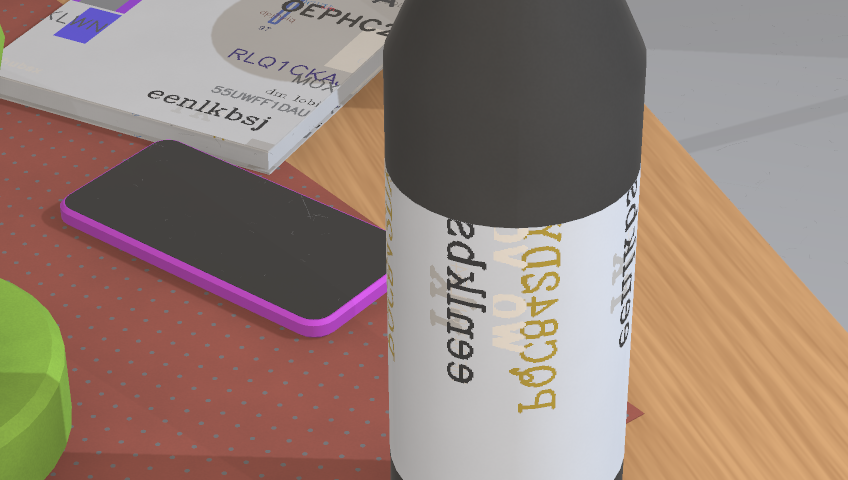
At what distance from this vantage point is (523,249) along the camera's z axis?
0.635 metres

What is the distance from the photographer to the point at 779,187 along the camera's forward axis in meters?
2.605

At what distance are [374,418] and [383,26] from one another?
269 mm

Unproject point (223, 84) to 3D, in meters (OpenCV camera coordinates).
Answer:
(-0.087, -0.068, 0.972)

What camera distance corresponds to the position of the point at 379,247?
874 millimetres

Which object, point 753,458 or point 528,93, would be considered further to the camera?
point 753,458

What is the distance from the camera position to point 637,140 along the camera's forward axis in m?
0.643

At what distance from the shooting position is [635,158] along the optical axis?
64.6 cm

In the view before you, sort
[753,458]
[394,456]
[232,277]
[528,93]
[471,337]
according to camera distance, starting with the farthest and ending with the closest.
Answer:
[232,277] > [753,458] > [394,456] > [471,337] > [528,93]

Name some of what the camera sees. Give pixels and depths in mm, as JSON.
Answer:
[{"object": "phone", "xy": [236, 236], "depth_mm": 881}]

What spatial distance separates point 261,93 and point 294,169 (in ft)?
0.155

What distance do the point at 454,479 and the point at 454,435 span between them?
17 millimetres

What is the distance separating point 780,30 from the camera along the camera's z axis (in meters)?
2.916

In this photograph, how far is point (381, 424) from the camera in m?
0.796

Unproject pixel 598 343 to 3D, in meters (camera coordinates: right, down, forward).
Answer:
(0.052, 0.031, 0.666)

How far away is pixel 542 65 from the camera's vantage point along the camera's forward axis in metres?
0.609

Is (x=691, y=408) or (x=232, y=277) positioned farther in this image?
(x=232, y=277)

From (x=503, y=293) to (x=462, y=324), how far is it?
0.018 metres
